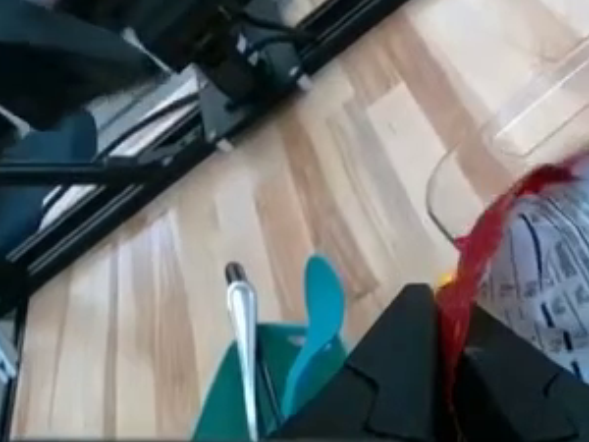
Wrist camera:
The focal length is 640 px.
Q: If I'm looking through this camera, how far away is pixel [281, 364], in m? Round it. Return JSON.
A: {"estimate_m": 0.41}
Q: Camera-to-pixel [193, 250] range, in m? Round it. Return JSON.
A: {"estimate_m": 0.63}
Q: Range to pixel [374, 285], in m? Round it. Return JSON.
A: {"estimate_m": 0.46}
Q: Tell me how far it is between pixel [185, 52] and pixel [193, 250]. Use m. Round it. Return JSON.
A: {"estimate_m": 0.19}
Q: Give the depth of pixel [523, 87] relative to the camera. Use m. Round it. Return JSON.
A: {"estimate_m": 0.47}
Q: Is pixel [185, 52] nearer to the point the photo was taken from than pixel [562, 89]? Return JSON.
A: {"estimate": false}
